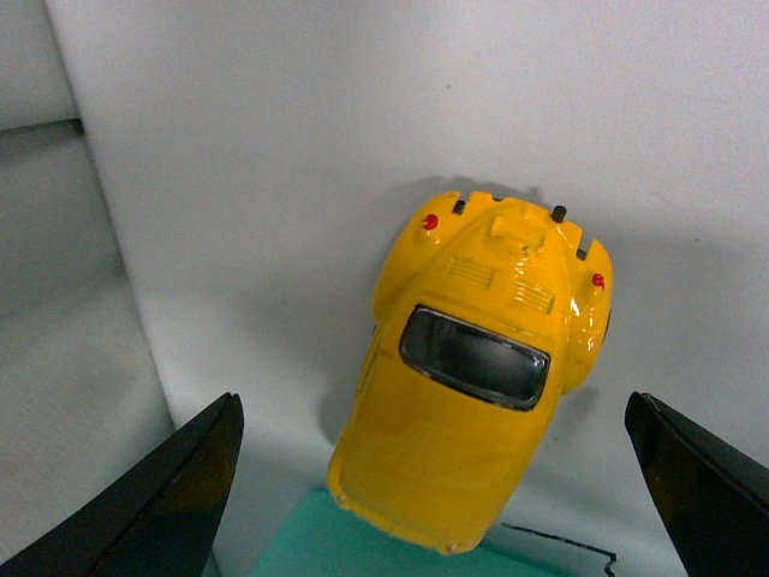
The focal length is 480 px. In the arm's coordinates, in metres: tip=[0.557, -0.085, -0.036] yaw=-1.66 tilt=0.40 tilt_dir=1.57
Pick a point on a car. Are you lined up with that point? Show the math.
Car: pixel (475, 385)
Spot straight below the gripper: (426, 396)
Gap right in the picture ~ 0.011 m
Gap up in the picture ~ 0.014 m
Picture right, in the arm's axes = (cos(yaw), sin(yaw)) = (cos(-1.66), sin(-1.66)) = (-0.089, -0.996)
Picture up, in the arm's axes = (-sin(yaw), cos(yaw)) = (0.996, -0.089)
Move = gap right * picture right + gap up * picture up = 0.011 * (-0.089, -0.996) + 0.014 * (0.996, -0.089) = (0.013, -0.012) m
New position = tip + move = (0.557, -0.085) + (0.013, -0.012) = (0.570, -0.097) m
Length of the move = sqrt(0.013**2 + (-0.012)**2) = 0.018 m
Lined up (within 0.02 m)? 0.018 < 0.02, so yes
